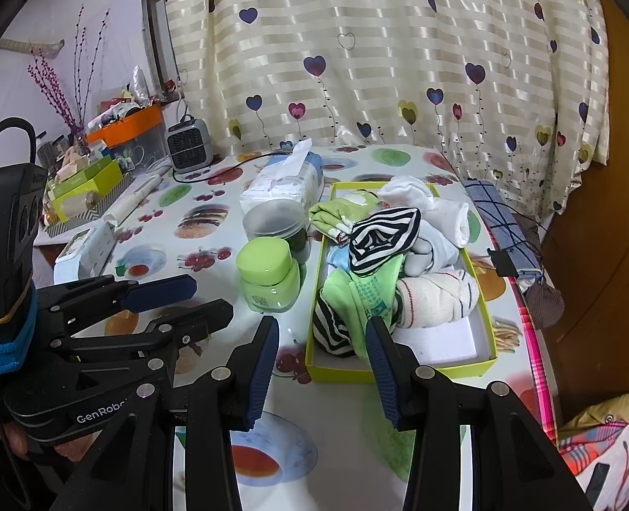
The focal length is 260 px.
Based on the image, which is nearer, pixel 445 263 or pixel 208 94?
pixel 445 263

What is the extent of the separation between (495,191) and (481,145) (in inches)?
6.00

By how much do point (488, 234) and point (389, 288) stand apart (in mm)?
217

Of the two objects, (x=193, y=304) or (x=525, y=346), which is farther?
(x=193, y=304)

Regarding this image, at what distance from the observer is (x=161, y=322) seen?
11.4cm

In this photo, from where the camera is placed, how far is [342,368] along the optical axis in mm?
199

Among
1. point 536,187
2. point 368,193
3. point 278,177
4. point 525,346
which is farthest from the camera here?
point 536,187

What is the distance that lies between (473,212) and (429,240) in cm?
19.4

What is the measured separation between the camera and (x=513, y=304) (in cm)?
21.9

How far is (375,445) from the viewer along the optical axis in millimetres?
151

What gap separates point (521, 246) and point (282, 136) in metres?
0.729

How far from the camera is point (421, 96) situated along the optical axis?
0.561m

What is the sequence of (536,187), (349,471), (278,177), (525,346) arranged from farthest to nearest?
(536,187) > (278,177) > (525,346) > (349,471)

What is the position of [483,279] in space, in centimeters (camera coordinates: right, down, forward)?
(19.4, 2.7, 25.3)

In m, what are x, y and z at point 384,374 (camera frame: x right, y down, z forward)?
(0.025, 0.043, 0.085)

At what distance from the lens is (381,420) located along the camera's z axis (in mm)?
166

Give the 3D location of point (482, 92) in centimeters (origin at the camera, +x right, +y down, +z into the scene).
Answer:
(47.9, -47.2, 51.9)

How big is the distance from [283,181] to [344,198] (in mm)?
78

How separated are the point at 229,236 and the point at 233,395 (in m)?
0.319

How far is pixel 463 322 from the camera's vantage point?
21.5 centimetres

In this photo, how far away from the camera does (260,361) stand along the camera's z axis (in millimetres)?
85

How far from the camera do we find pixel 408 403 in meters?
0.067

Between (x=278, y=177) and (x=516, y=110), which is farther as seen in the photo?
(x=516, y=110)
